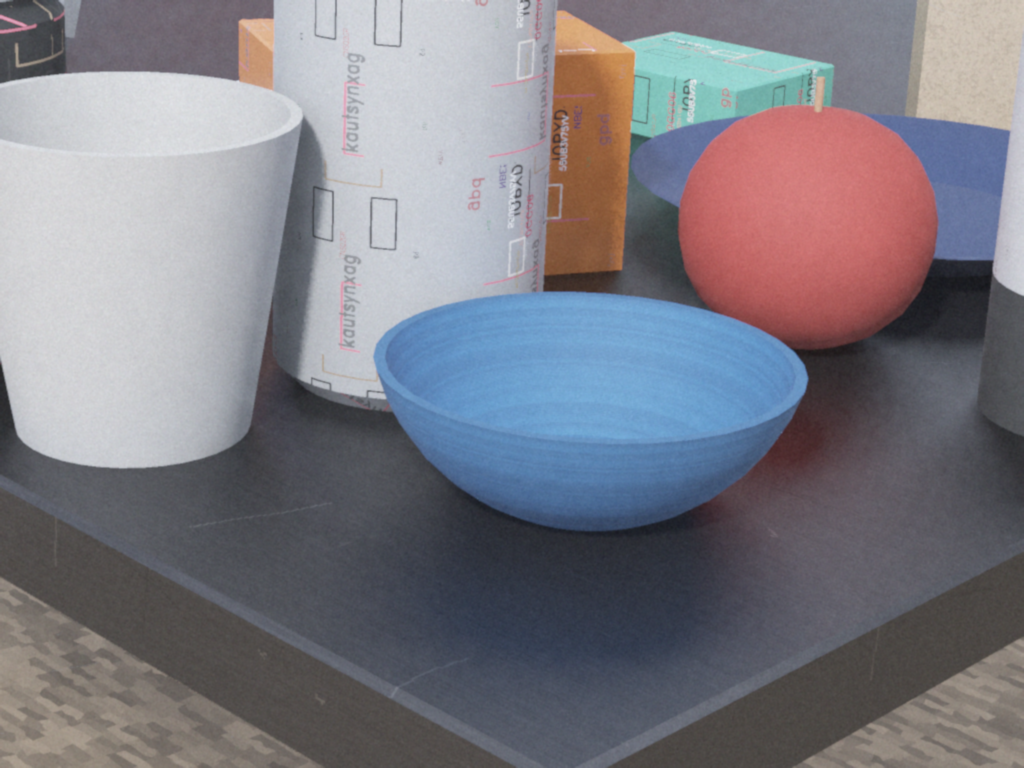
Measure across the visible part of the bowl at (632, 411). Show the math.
Actual size: about 9.8 cm
Opposite edges: (393, 411), (794, 411)
Size in the image = 794 - 393 = 401 px
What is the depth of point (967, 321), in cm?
71.1
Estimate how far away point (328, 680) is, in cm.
48.1
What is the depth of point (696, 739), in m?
0.465
